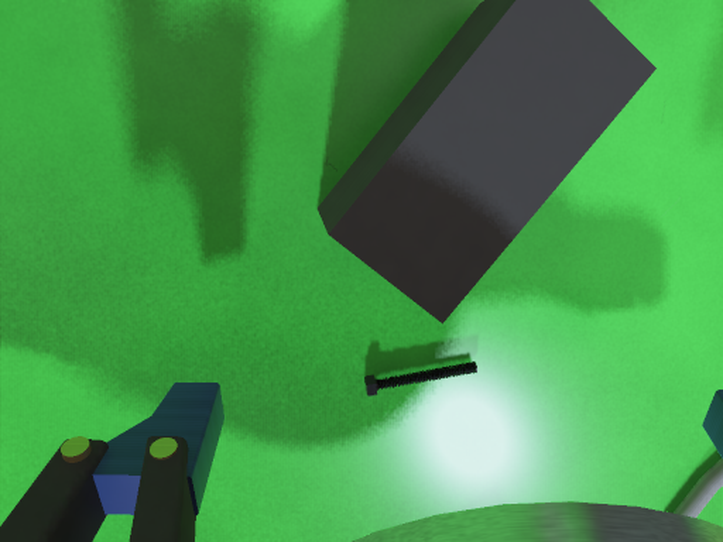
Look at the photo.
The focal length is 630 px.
depth of the block near (x=482, y=144)
105 millimeters
Checking: how far is the point at (x=593, y=407) from my camera right now?
160 millimeters
How much distance separates the camera from the point at (x=64, y=41)?
127 millimeters
does the camera sit more than 200 millimeters from the bolt near (x=417, y=377)
no
The point at (x=486, y=7): more than 300 millimeters from the lens or not?
no
Depth of the point at (x=658, y=0) from the viewer?
139 millimeters
